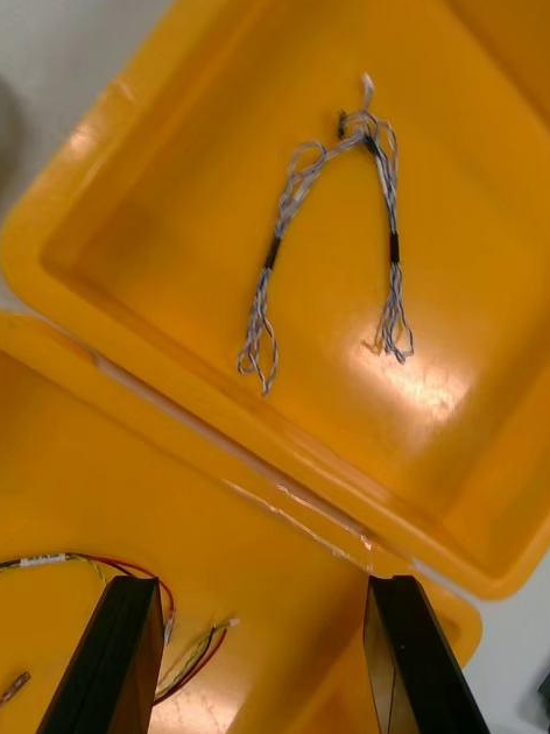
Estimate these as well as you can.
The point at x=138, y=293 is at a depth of 25.7cm.
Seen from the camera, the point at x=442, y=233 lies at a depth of 30.4cm.
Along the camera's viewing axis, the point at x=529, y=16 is 26.6cm out.
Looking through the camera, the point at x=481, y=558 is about 29.7cm away.
